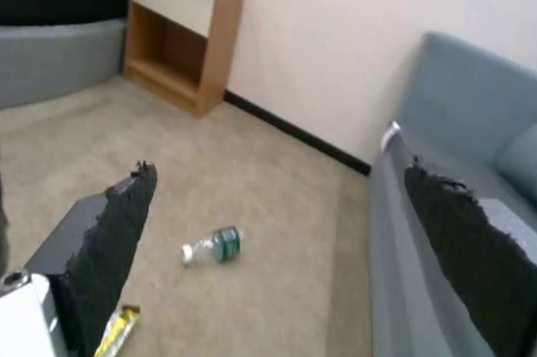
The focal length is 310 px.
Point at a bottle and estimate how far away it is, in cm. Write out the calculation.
Location: (222, 244)
Edges: (181, 256), (240, 241)
Size in the image = √((240 - 181)² + (256 - 241)²) = 61 px
Physical size ≈ 14.9 cm
Depth = focal length · physical size / size in the image = 310 · 14.9 / 61 = 75.7 cm
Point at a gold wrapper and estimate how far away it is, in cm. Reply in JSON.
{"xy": [118, 329], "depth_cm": 56.0}
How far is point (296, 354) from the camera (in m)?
0.674
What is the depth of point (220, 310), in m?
0.690
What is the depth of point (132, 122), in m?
1.165
